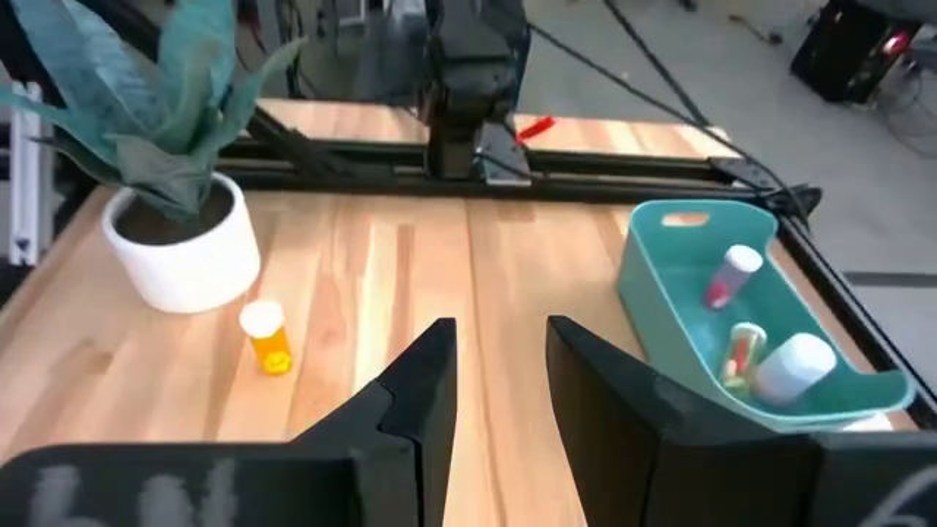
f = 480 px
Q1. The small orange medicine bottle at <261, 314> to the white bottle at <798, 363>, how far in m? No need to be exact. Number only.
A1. 0.37

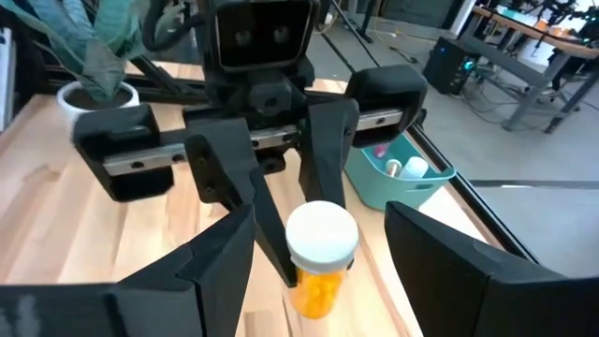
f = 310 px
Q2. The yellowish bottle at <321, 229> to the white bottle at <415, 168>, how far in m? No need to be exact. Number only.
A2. 0.41

